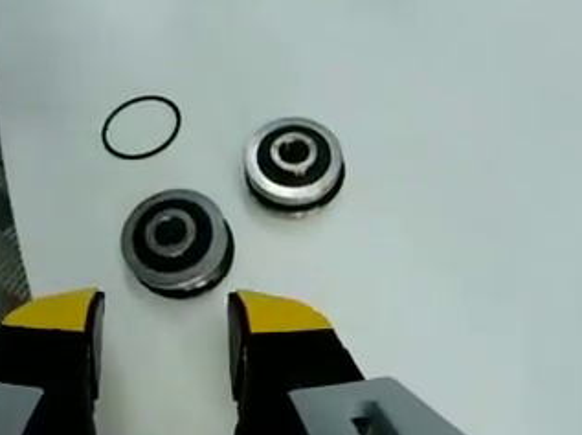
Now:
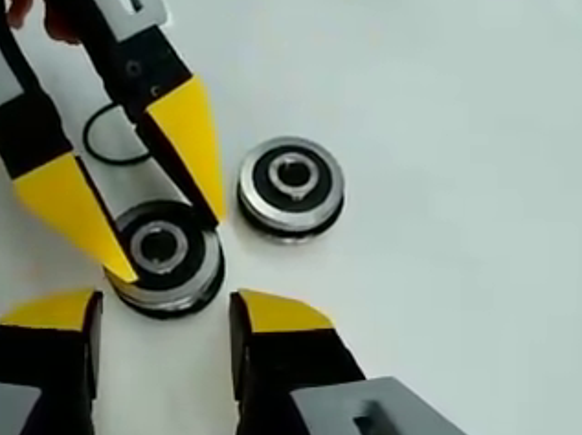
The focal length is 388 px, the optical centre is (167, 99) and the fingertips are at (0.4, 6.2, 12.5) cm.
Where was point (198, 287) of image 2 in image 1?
[209, 267]
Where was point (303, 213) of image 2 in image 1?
[306, 187]
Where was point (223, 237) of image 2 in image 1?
[230, 217]
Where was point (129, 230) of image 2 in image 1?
[143, 219]
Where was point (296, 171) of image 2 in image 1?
[296, 149]
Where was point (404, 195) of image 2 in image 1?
[403, 163]
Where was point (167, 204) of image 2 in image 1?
[177, 193]
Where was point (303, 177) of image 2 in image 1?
[303, 154]
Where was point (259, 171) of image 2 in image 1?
[262, 152]
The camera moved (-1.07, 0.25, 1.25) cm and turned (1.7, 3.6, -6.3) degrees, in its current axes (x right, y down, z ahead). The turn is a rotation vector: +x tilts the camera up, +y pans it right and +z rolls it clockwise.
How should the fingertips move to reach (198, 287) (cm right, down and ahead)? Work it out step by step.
Match in image 1: (209, 267)
Lens distortion: large, but it mostly cancels out here
Corrected for the turn = (209, 267) rotated by (-1.7, -3.6, 6.3) degrees = (165, 283)
Parallax in x = 165 − 198 = -33 px
Pixels from centre = 165 − 167 = -2 px
Depth = (focal length × move right − pixels from centre × move ahead) / parallax = (388 × (-1.07) − (-2) × 1.25) / (-33) = (-415.16 − (-2.5)) / (-33) = -412.66 / (-33) = 12.5 cm
Right of the camera ≈ 1.1 cm
Down from the camera ≈ 6.6 cm
Offset = (right, down, depth) − fingertips = (1.1, 6.6, 12.5) − (0.4, 6.2, 12.5) = (0.7, 0.4, 0.0) cm
Would closing now pinch that exact spot? yes
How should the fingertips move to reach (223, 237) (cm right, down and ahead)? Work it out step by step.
Match in image 1: (230, 217)
Lens distortion: small
Corrected for the turn = (230, 217) rotated by (-1.7, -3.6, 6.3) degrees = (192, 234)
Parallax in x = 192 − 223 = -31 px
Pixels from centre = 192 − 167 = 25 px
Depth = (focal length × move right − pixels from centre × move ahead) / parallax = (388 × (-1.07) − 25 × 1.25) / (-31) = (-415.16 − 31.25) / (-31) = -446.41 / (-31) = 14.4 cm
Right of the camera ≈ 2.2 cm
Down from the camera ≈ 5.4 cm
Offset = (right, down, depth) − fingertips = (2.2, 5.4, 14.4) − (0.4, 6.2, 12.5) = (1.8, -0.8, 1.9) cm
Would closing now pinch that exact spot? no
